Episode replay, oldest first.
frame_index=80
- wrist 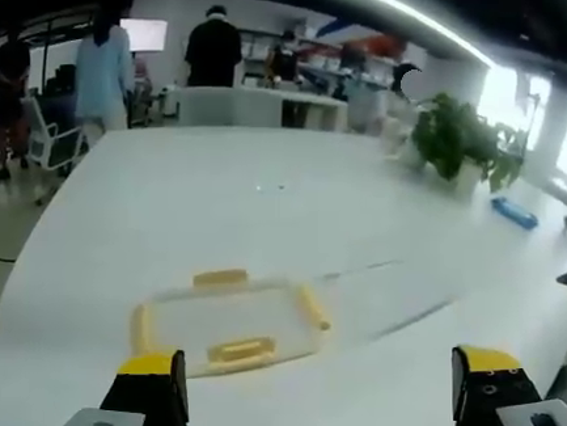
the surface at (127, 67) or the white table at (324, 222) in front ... the white table at (324, 222)
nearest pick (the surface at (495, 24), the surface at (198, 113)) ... the surface at (198, 113)
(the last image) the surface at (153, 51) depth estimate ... 2.35 m
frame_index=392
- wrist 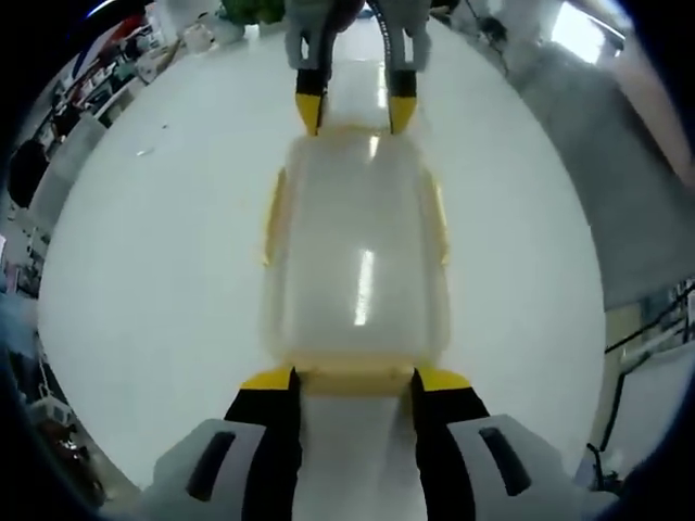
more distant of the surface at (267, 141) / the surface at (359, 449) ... the surface at (267, 141)
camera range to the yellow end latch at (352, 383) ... 0.11 m
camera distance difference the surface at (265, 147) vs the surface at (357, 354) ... 0.06 m
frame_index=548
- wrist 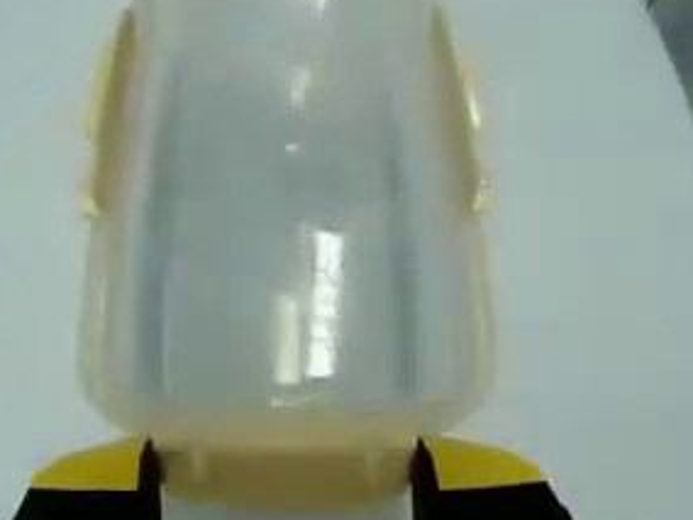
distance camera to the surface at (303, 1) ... 0.19 m
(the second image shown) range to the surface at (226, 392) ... 0.11 m
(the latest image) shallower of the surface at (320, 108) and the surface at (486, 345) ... the surface at (320, 108)
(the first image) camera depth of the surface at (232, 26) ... 2.02 m
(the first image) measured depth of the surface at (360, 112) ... 2.19 m
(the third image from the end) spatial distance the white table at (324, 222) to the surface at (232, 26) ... 2.32 m
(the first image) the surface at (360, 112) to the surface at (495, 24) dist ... 3.60 m
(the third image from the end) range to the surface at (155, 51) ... 2.37 m
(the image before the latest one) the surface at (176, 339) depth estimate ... 0.12 m
